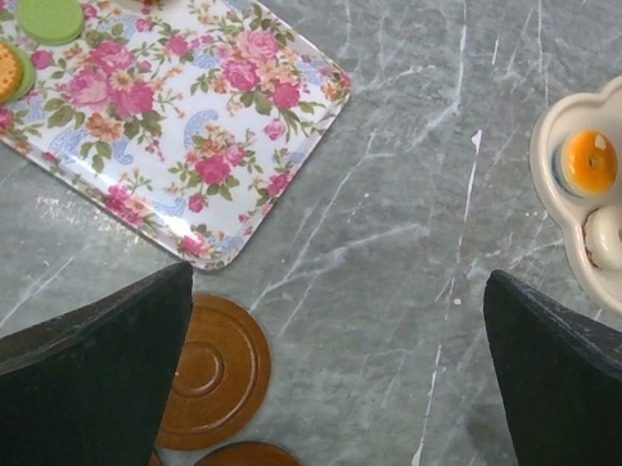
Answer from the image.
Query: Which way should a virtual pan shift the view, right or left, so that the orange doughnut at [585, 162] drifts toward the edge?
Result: Left.
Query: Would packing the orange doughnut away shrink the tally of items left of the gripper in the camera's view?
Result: No.
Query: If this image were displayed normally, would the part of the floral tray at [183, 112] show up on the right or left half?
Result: Left.
